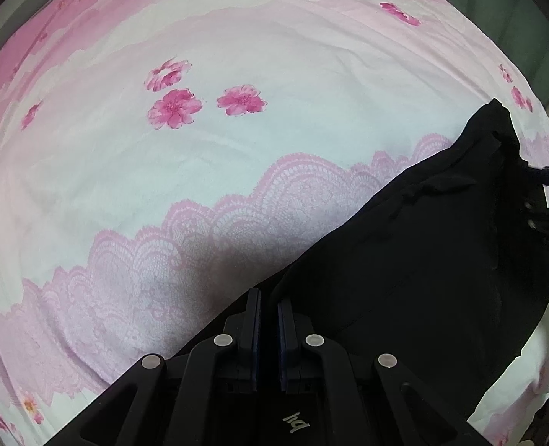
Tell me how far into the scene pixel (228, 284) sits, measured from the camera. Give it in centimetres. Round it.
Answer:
13 cm
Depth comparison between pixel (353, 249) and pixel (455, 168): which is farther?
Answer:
pixel (455, 168)
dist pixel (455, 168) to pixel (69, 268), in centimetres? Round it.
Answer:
33 cm
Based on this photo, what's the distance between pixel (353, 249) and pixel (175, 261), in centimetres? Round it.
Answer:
11 cm
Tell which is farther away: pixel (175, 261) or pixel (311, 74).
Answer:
pixel (311, 74)
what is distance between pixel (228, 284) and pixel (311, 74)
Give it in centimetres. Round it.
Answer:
18 cm
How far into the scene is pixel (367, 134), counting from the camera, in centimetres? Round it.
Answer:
16 cm
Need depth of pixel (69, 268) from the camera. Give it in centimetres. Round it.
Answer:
14 cm
